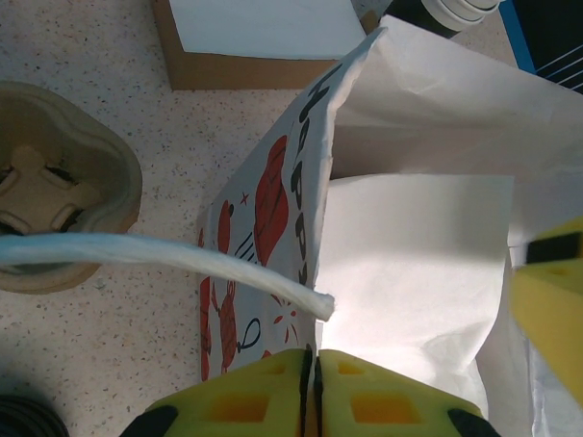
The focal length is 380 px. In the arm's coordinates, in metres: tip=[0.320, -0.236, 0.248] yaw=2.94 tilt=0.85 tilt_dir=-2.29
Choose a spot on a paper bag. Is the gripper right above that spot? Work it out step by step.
Paper bag: pixel (288, 192)
Spot straight below the gripper: (168, 336)
Offset right in the image ≈ -0.005 m, ignoring height (the point only appears right of the landing spot because of the viewpoint)
Offset up in the image ≈ 0.046 m
Image right, in the arm's axes = (cos(yaw), sin(yaw)) = (cos(2.94), sin(2.94)) = (-0.980, 0.200)
Image up, in the arm's axes = (-sin(yaw), cos(yaw)) = (-0.200, -0.980)
Move = offset right * image right + offset up * image up = -0.005 * (-0.980, 0.200) + 0.046 * (-0.200, -0.980) = (-0.004, -0.046) m
New position = tip + move = (0.320, -0.236) + (-0.004, -0.046) = (0.316, -0.282) m
Distance to move = sqrt((-0.004)^2 + (-0.046)^2) = 0.046 m
Lined up (within 0.02 m)? 0.046 >= 0.02, so no
